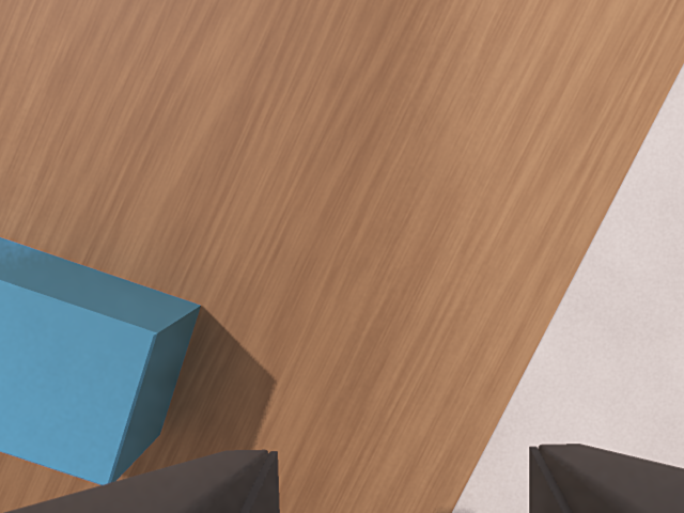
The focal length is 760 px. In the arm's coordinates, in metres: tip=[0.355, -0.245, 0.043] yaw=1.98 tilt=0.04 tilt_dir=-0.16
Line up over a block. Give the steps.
Block: pixel (59, 357)
Spot straight below the gripper: (407, 399)
Gap right in the image: about -0.060 m
Gap up in the image: about 0.017 m
Image right, in the arm's axes = (cos(yaw), sin(yaw)) = (cos(1.98), sin(1.98)) = (-0.398, 0.917)
Image up, in the arm's axes = (-sin(yaw), cos(yaw)) = (-0.917, -0.398)
Move = gap right * image right + gap up * image up = -0.060 * (-0.398, 0.917) + 0.017 * (-0.917, -0.398) = (0.008, -0.062) m
Target = tip + move = (0.355, -0.245) + (0.008, -0.062) = (0.363, -0.307) m
Distance to move = sqrt(0.008^2 + (-0.062)^2) = 0.063 m
Lined up before moving (within 0.02 m)? 0.063 >= 0.02, so no
